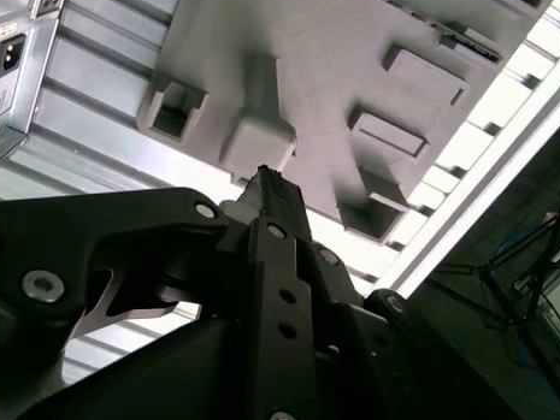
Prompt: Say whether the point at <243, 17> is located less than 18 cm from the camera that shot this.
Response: No

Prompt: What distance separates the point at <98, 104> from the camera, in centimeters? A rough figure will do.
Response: 35 cm

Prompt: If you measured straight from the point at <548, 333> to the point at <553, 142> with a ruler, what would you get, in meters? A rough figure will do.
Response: 0.48 m

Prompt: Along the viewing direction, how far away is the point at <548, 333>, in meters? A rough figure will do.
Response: 1.19 m

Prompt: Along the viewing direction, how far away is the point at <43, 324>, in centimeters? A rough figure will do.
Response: 7 cm

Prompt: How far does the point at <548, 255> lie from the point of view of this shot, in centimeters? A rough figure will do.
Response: 119 cm

